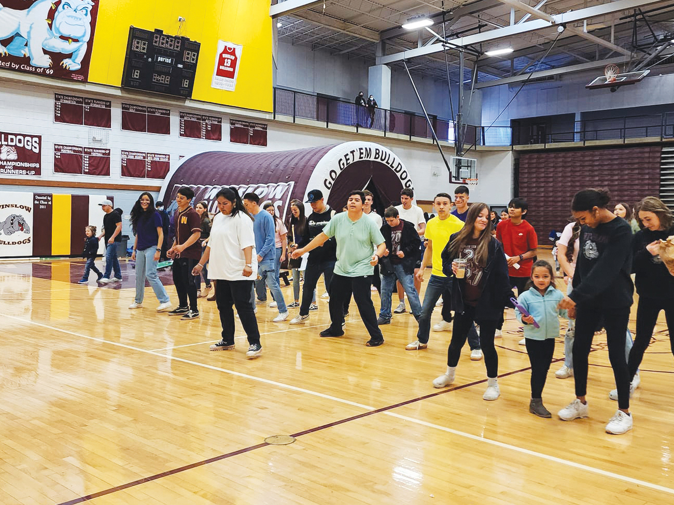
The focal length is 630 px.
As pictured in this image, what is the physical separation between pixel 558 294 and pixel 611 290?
1.45ft

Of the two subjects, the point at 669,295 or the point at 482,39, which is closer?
the point at 669,295

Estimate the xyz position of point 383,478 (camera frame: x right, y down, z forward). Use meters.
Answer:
(0.24, 1.18, 3.25)

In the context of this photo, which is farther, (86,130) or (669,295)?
(86,130)

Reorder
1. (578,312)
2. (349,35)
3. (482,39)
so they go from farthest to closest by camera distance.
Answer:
(349,35) → (482,39) → (578,312)

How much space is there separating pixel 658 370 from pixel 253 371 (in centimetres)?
374

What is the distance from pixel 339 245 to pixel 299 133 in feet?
54.1

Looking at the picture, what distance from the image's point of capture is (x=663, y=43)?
2056 cm

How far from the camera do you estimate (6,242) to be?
1693 centimetres

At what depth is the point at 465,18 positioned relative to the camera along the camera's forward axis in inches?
898

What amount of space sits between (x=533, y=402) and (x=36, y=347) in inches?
193

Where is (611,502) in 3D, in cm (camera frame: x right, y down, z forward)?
(130, 119, 294)

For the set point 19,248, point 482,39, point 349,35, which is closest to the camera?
point 19,248

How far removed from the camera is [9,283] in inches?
469

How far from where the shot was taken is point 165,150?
19.8 m

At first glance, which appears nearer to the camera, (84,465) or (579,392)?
(84,465)

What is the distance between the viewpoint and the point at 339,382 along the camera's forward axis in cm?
524

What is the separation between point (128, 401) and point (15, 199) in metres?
14.4

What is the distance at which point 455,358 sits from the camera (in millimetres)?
4961

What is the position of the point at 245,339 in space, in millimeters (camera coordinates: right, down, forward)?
(-1025, 977, 7065)

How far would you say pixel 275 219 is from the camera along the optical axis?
32.7 feet

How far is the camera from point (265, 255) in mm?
8035

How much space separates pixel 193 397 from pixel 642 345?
3.33m
